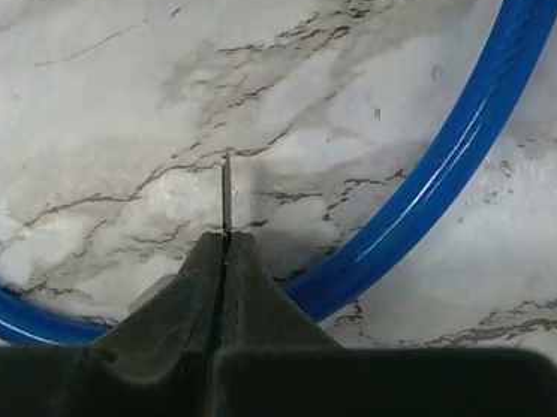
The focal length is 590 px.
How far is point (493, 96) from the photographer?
0.132 meters

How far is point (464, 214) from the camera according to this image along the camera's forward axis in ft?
0.513

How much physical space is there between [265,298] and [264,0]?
0.320 ft

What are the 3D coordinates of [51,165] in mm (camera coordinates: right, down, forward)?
(-68, -13, 174)

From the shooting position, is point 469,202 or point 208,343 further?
point 469,202

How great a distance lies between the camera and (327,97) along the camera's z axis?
16.2 centimetres

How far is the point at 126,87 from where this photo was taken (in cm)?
17.0

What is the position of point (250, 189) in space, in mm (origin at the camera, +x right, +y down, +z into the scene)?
(-8, -6, 165)

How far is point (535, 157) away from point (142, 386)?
0.137 metres

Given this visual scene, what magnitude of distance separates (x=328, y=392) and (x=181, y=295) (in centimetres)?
7.2

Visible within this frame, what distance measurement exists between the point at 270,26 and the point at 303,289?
0.074 meters

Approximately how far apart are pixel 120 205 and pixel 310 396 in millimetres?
146

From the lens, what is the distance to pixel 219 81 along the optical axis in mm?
166

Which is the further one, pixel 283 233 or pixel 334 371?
pixel 283 233

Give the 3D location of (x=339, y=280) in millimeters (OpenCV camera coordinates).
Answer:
(15, 17, 146)

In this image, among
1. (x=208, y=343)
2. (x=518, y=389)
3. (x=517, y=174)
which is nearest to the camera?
(x=518, y=389)

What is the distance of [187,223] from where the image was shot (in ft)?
0.550

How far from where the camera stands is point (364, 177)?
160mm

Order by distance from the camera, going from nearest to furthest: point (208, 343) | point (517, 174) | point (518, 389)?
point (518, 389), point (208, 343), point (517, 174)

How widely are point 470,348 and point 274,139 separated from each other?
0.432 ft

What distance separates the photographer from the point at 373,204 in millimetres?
160

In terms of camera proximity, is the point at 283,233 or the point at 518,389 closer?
the point at 518,389

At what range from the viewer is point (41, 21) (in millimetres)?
174
